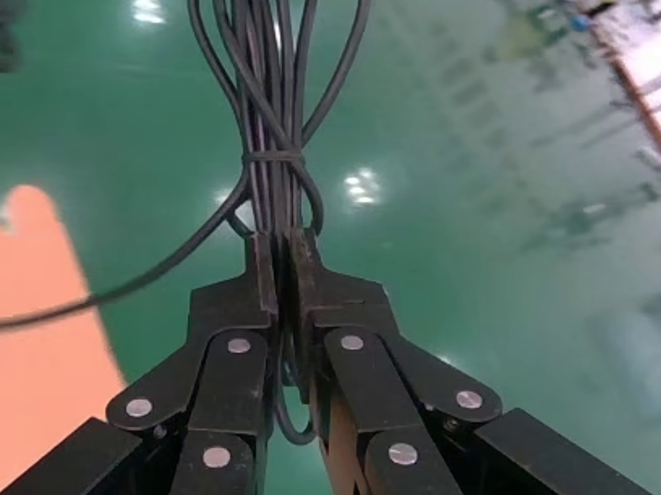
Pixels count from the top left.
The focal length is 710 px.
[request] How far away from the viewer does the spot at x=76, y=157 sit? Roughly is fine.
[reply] approx. 716 mm
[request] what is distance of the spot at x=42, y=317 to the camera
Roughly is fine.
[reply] approx. 532 mm
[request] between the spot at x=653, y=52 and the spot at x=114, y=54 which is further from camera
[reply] the spot at x=653, y=52
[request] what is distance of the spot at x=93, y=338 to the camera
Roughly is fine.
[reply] approx. 560 mm
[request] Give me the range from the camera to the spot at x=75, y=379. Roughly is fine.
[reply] approx. 533 mm
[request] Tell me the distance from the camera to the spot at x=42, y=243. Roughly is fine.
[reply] approx. 562 mm
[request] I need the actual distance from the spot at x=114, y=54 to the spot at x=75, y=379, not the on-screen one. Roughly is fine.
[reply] approx. 463 mm
